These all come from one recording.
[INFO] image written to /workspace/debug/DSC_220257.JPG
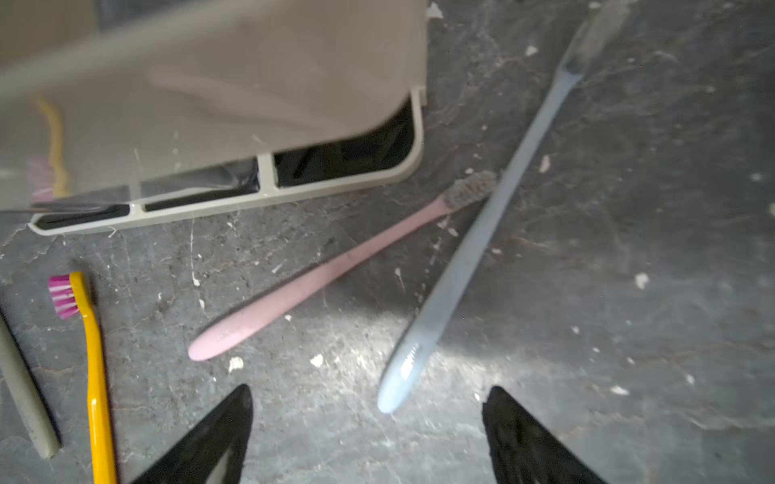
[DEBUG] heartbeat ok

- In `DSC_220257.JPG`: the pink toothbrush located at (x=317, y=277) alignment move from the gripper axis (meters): left: 0.03; up: 0.01
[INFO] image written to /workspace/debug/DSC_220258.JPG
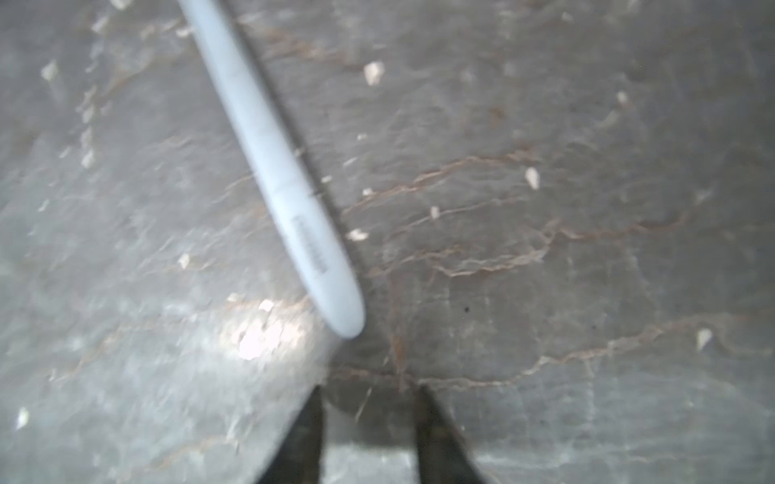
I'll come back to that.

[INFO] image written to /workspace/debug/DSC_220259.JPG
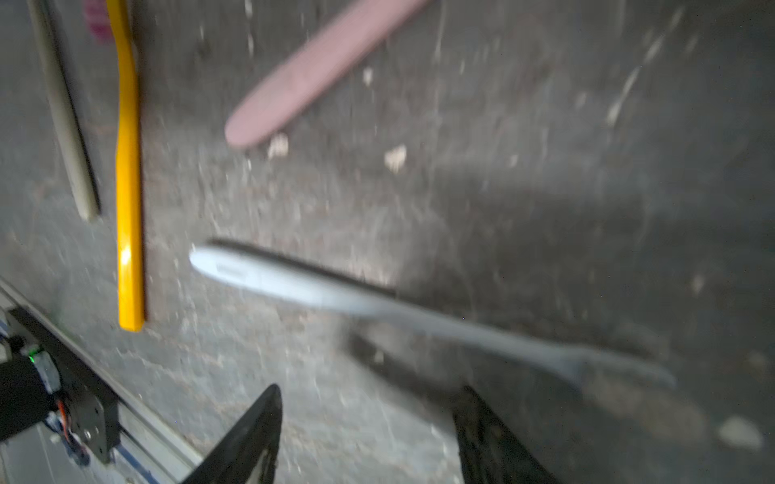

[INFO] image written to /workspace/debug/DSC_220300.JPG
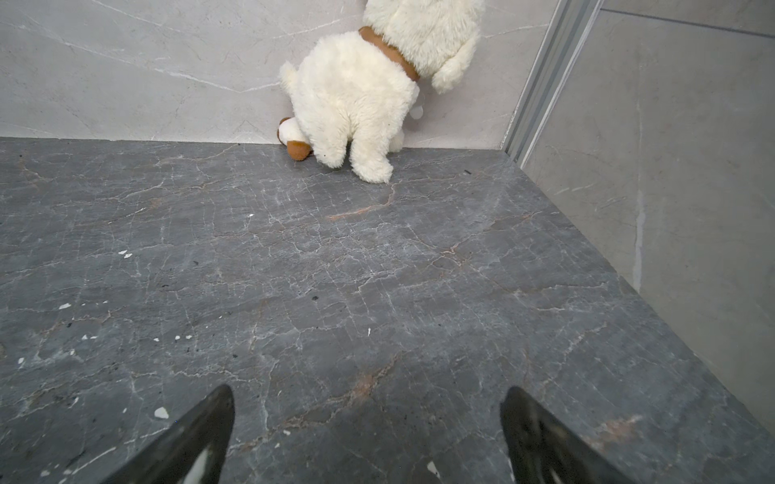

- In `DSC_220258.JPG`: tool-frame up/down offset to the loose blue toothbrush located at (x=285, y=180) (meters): up: 0.07
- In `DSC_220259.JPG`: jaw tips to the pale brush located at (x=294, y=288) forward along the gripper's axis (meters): 0.03
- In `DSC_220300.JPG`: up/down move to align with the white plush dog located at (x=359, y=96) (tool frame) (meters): up: 0.09
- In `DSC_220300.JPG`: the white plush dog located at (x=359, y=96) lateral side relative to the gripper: left
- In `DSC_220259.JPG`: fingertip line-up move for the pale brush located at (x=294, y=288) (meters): left: 0.04; up: 0.02
